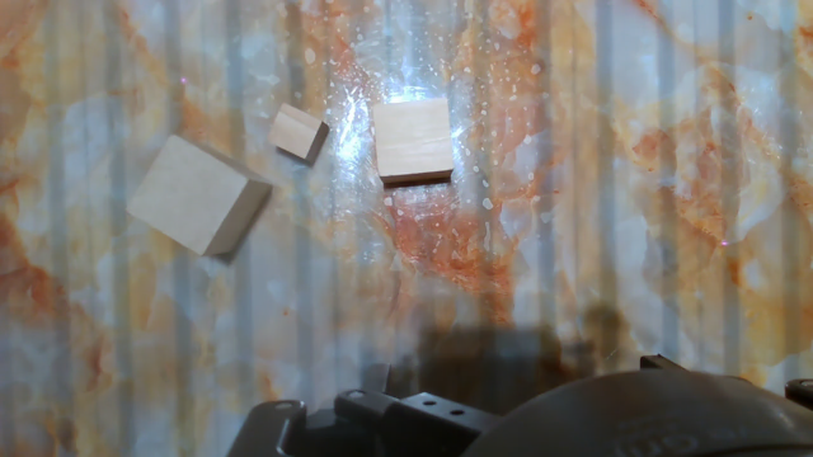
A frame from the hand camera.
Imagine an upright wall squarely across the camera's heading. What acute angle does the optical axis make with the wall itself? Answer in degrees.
1

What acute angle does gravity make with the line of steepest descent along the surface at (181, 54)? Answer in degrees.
90

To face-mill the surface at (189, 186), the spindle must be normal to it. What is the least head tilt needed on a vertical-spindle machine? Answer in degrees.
1

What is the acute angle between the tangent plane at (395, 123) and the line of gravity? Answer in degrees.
88

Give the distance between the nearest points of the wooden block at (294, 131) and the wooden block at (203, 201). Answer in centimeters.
2.3

